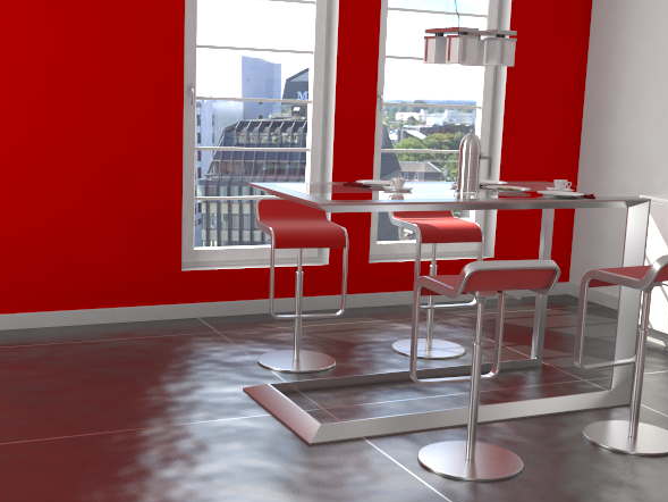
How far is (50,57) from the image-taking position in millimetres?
5678

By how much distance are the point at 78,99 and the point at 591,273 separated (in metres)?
3.12

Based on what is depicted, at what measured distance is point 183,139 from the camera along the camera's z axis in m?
6.08

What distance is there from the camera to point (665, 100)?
259 inches

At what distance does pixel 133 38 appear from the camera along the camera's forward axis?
5.85m

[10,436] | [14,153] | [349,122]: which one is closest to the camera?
[10,436]

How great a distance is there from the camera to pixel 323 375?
16.9ft

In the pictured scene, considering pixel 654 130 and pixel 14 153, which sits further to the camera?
pixel 654 130

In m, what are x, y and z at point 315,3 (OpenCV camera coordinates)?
(-0.12, -1.56, 6.42)

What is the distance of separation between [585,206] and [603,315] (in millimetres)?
2416

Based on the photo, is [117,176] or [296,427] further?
[117,176]

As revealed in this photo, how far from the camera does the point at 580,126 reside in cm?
732

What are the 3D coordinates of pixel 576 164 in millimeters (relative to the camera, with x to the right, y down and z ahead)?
(1773, -633, 7361)

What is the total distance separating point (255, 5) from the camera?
6.27 m

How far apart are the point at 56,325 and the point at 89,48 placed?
1.62 metres

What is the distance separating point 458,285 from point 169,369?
6.63ft

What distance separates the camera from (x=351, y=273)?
22.0 ft

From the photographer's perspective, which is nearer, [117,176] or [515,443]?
[515,443]

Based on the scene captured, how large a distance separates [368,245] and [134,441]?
2.95 m

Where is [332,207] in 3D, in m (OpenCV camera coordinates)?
(0.00, -0.17, 4.02)

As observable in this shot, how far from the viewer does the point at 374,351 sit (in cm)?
565

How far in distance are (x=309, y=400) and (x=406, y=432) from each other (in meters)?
0.59

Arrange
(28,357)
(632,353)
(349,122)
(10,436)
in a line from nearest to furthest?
(10,436) → (632,353) → (28,357) → (349,122)
